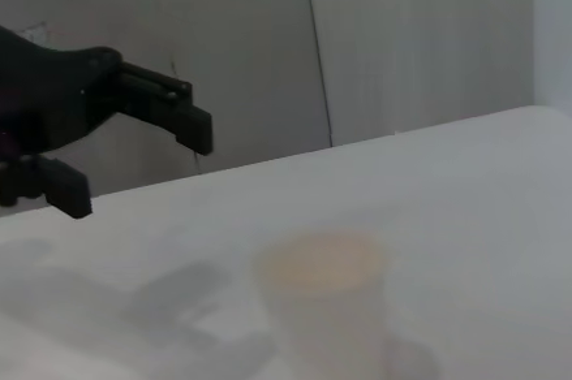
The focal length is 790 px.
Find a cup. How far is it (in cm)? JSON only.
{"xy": [326, 357], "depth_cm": 40.7}
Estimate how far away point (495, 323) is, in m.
0.499
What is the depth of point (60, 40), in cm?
184.6
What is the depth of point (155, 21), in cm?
189.7
